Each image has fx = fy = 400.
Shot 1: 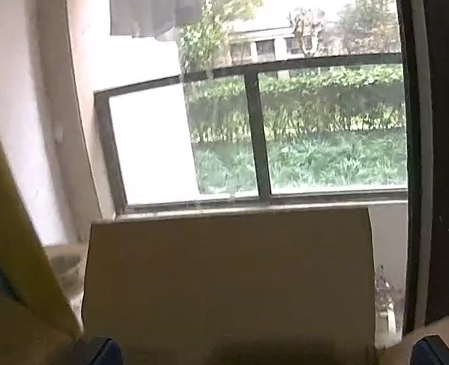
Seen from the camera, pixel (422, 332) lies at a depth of 0.24 m.
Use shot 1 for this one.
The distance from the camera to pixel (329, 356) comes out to 0.28 m.
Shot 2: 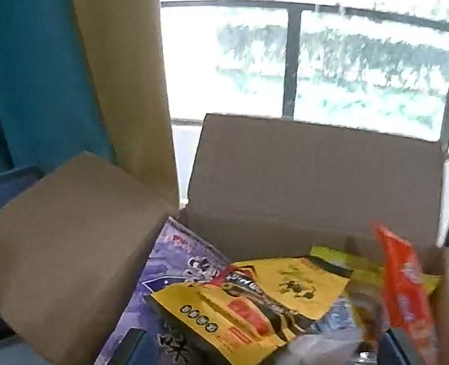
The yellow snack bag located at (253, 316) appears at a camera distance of 0.27 m.
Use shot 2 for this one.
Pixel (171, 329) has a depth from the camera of 0.28 m.
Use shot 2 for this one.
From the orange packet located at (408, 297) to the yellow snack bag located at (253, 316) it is 0.11 m.
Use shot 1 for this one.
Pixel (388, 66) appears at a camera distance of 1.54 m.
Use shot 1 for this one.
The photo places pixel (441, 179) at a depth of 0.26 m.
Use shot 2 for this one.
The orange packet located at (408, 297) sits 0.23 m from the camera.
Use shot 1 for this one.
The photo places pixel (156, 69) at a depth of 1.85 m.
